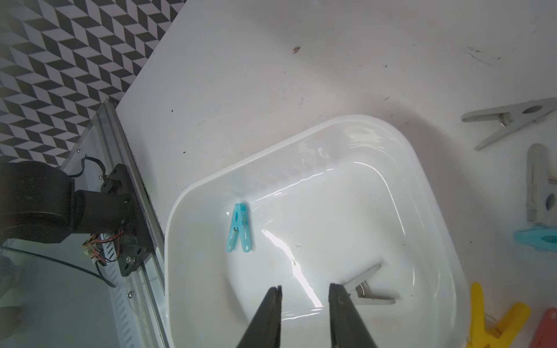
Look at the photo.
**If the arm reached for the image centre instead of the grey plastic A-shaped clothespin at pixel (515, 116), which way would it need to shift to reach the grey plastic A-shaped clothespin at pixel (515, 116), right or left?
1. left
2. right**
2.

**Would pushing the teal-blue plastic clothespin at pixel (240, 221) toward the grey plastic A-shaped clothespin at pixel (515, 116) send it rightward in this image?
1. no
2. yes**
2.

